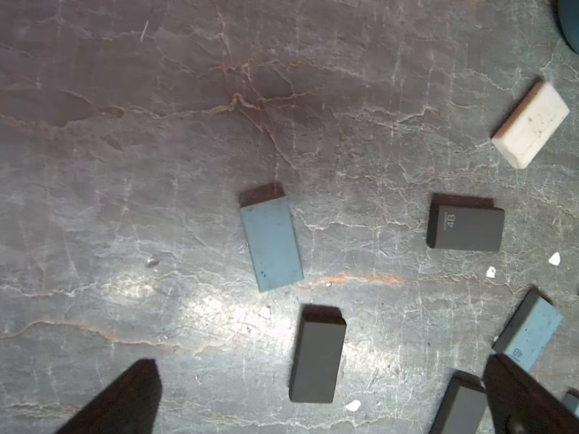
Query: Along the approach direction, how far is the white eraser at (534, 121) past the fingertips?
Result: Roughly 0.129 meters ahead of the tips.
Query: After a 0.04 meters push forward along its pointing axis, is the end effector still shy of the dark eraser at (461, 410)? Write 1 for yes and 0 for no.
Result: 1
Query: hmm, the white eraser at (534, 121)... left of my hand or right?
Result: Hmm, right.
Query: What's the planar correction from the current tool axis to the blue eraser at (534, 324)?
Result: Go 0.136 meters to the right and 0.082 meters down.
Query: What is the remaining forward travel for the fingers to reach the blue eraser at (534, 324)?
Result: 0.090 meters along the approach axis.
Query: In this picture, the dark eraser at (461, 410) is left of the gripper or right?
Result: Right, judging by the image.
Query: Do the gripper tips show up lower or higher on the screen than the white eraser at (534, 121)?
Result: In the picture, the gripper tips appear lower than the white eraser at (534, 121).
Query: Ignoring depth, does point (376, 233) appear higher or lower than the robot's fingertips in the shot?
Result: In the shot, point (376, 233) appears higher than the robot's fingertips.
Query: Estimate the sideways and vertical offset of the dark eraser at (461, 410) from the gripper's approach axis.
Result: The alignment correction needed for the dark eraser at (461, 410) in the gripper's frame is 0.088 meters to the right and 0.124 meters down.
